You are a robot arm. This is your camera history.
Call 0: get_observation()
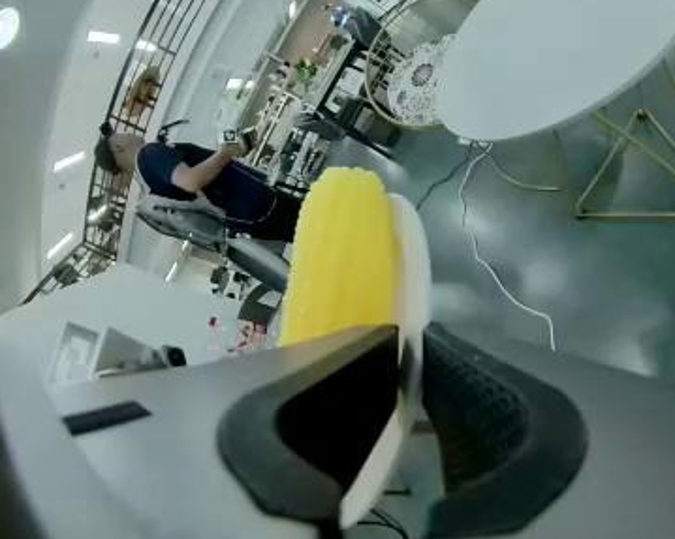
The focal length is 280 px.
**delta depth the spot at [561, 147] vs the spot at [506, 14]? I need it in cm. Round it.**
45 cm

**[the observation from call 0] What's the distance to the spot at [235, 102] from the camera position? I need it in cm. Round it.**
454 cm

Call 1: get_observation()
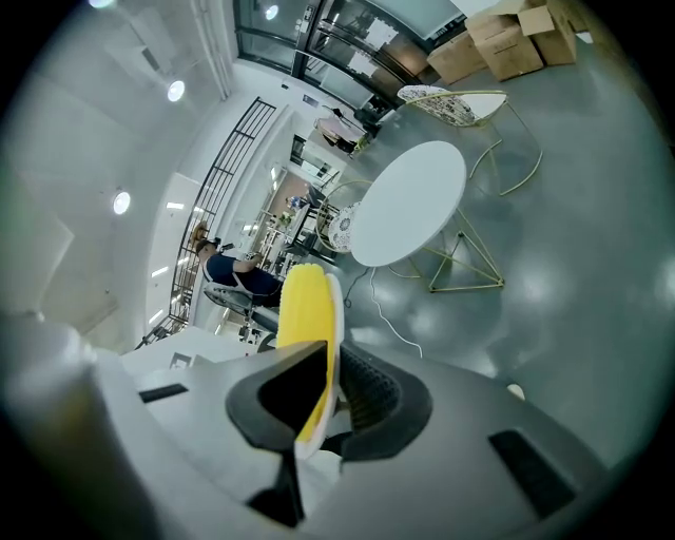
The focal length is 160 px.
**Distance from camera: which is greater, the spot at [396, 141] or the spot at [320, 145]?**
The spot at [320, 145]

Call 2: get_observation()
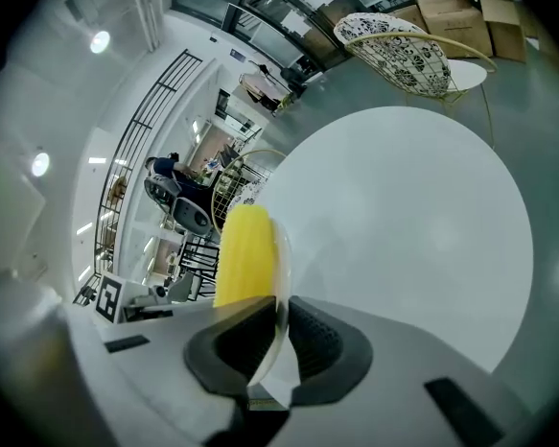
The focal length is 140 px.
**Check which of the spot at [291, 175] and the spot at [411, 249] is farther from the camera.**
The spot at [291, 175]

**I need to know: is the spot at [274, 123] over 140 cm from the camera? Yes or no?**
Yes

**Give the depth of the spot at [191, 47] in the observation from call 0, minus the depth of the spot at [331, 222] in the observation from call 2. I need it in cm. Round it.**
325 cm

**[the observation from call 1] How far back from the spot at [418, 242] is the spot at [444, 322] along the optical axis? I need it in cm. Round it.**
42 cm

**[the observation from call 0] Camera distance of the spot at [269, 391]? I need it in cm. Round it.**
8 cm

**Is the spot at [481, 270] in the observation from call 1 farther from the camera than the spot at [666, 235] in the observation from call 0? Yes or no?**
Yes

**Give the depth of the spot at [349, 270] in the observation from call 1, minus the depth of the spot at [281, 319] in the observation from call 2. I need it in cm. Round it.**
185 cm

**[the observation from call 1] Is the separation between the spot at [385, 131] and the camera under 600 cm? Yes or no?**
Yes

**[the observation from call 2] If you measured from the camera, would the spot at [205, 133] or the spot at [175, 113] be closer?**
The spot at [175, 113]

